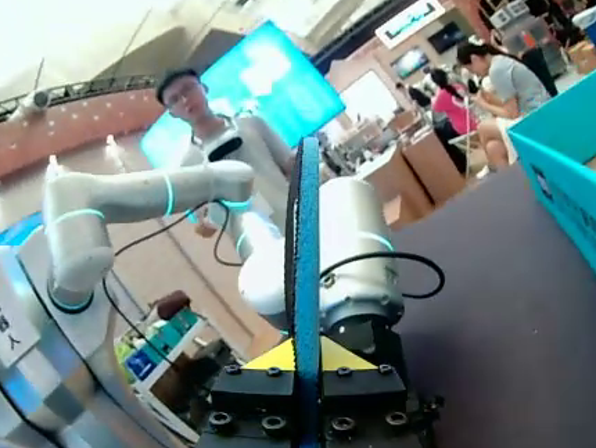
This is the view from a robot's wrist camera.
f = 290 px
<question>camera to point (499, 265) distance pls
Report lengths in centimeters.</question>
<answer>~35.9 centimetres</answer>
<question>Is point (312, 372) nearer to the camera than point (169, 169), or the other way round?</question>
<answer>point (312, 372)</answer>
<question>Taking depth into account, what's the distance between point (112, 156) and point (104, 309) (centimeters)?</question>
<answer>~296.8 centimetres</answer>
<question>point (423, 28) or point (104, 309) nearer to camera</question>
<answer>point (104, 309)</answer>
